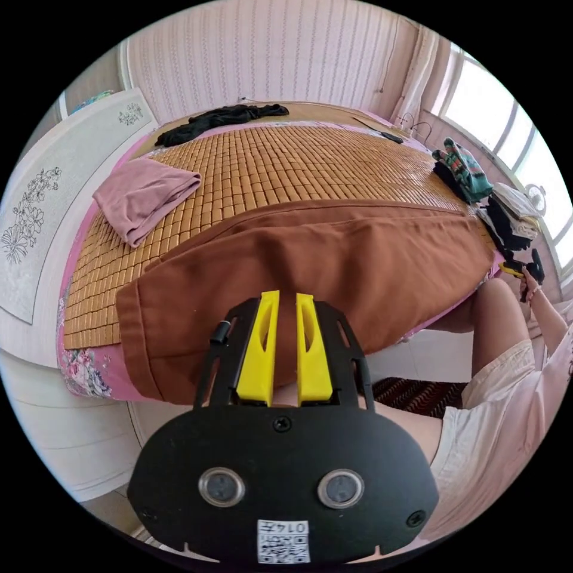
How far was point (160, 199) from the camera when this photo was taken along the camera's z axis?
0.337 m

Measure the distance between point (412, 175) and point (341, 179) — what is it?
1.554 feet

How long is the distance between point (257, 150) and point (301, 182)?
0.931 feet

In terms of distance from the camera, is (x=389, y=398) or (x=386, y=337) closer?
(x=386, y=337)

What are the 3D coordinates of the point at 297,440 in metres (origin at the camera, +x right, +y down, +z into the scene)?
(0.003, 0.047, 0.041)

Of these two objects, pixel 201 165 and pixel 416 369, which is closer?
pixel 201 165

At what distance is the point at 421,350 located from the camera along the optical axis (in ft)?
2.747

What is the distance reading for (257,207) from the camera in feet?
1.204

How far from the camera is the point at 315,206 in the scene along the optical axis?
1.154 feet

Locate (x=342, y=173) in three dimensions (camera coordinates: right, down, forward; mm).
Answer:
(184, -397, 464)

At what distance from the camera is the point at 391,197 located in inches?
17.19

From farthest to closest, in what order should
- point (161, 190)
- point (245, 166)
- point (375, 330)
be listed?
point (245, 166) > point (161, 190) > point (375, 330)

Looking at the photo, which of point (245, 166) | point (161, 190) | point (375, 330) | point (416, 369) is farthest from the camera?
point (416, 369)

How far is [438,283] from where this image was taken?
10.69 inches

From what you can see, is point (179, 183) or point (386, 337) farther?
point (179, 183)

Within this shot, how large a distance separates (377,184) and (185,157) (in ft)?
2.528

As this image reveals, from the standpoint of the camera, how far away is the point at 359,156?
539mm

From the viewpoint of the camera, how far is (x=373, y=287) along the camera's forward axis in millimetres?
238

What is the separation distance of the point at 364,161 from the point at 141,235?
2.693 ft

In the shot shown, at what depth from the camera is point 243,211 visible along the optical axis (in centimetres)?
35.7

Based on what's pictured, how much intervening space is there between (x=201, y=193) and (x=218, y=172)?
109 mm

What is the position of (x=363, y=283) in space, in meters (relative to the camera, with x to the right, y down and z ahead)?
(0.115, -0.012, 0.240)

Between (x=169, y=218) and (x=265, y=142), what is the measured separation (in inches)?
19.74
